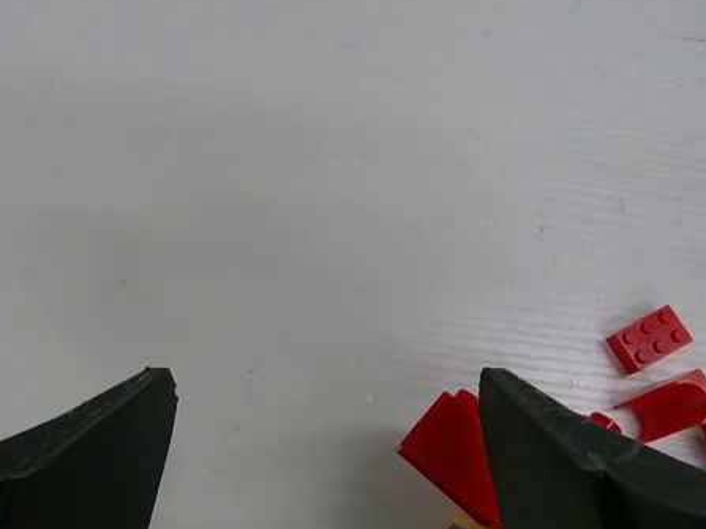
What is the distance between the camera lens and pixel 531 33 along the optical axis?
0.906 ft

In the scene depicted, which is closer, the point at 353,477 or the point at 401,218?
the point at 353,477

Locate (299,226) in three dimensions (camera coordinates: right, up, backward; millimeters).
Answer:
(-21, 15, -247)

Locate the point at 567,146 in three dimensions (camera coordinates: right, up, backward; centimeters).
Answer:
(8.8, 4.8, -25.7)

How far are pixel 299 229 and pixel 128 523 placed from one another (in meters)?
0.15

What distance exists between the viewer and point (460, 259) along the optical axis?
24.1 centimetres

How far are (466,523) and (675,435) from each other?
0.292 ft

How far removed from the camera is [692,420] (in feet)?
0.64

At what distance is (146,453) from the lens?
128 millimetres

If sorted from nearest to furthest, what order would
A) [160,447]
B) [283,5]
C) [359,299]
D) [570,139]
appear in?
[160,447] < [359,299] < [570,139] < [283,5]

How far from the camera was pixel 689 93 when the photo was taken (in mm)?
265

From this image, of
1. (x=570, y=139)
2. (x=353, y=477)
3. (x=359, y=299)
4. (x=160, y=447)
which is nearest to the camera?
(x=160, y=447)

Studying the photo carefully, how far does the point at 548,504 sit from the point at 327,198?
17.3 centimetres

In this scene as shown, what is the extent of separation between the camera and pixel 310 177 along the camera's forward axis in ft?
0.83

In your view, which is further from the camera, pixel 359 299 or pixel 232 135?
pixel 232 135

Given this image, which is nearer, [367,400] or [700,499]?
[700,499]

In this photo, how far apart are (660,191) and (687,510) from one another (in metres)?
0.22

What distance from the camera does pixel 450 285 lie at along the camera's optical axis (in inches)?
9.34

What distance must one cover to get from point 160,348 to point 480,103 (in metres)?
0.16

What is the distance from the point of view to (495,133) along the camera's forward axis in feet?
0.85

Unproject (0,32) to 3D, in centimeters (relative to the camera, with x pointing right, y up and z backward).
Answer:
(-15.8, 10.4, -28.1)

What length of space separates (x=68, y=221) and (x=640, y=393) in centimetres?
22.7

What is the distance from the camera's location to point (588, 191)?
250 mm
